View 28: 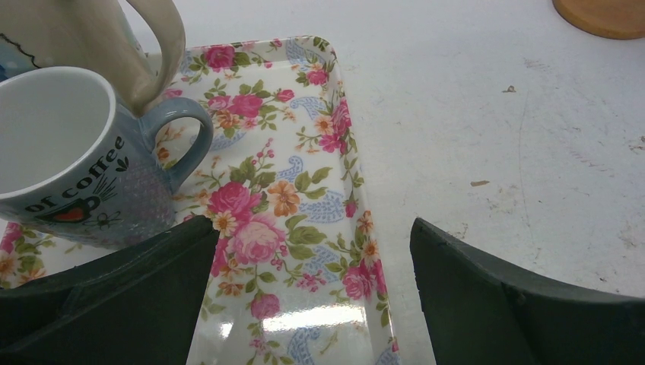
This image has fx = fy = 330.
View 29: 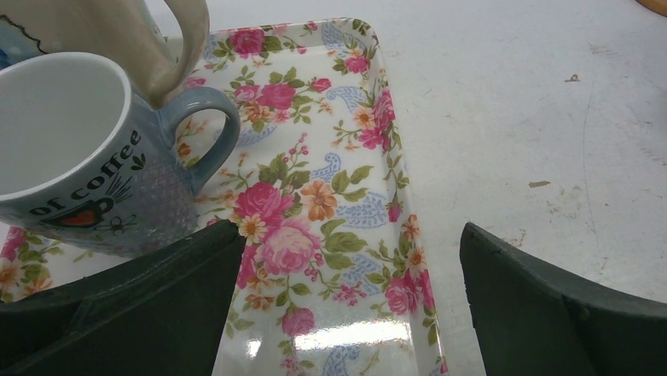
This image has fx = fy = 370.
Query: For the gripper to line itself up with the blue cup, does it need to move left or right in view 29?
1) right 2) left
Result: 2
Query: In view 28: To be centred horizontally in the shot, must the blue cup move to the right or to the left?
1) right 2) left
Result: 1
